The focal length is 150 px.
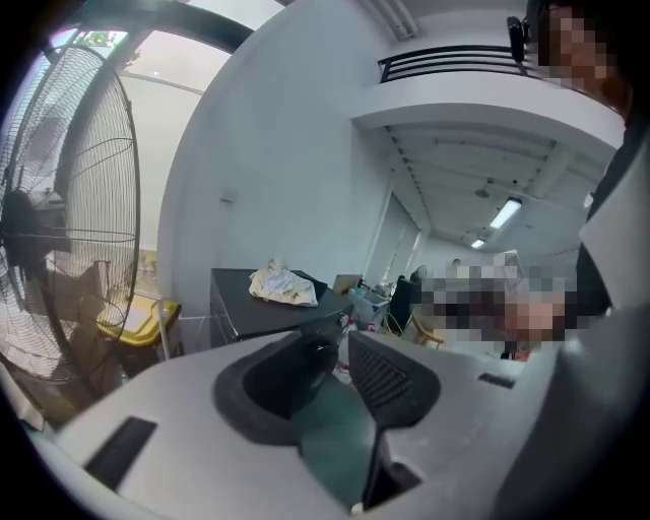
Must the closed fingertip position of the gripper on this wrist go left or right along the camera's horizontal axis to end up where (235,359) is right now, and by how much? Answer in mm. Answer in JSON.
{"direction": "left", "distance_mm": 57}

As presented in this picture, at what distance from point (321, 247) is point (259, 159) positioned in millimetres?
960

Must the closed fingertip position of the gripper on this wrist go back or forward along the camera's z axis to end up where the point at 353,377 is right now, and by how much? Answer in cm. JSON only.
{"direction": "back", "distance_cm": 1.9}

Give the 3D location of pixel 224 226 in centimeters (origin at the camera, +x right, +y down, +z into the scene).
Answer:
(-65.5, -20.7, 87.2)

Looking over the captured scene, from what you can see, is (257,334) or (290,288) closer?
(257,334)

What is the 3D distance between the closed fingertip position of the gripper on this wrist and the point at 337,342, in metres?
0.748

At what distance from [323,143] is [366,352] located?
150.9cm

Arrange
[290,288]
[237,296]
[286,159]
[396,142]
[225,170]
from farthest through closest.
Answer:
1. [396,142]
2. [286,159]
3. [225,170]
4. [290,288]
5. [237,296]

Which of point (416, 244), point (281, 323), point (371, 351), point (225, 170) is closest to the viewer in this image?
point (371, 351)

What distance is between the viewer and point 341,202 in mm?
1556

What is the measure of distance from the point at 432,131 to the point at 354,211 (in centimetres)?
133.7

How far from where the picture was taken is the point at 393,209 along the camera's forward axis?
2948 mm

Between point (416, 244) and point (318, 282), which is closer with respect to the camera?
point (318, 282)

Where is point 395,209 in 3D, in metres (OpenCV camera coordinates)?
(1.468, -1.049, 3.001)

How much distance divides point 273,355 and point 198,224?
3.391ft

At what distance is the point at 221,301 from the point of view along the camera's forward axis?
469 mm

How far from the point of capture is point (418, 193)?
2969 mm

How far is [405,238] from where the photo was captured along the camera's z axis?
4065mm

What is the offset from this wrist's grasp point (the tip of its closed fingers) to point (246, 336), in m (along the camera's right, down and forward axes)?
(-0.232, 0.164, 0.262)

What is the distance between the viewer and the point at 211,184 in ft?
2.399

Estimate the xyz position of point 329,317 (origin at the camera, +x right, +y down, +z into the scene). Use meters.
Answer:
(0.014, 0.250, 0.629)

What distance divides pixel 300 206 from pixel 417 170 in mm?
2271

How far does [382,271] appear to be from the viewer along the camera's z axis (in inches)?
140.64

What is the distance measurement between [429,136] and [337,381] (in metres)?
2.776

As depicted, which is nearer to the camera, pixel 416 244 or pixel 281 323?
pixel 281 323

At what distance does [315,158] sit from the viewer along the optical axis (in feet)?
3.804

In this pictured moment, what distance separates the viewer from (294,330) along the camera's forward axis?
482 millimetres
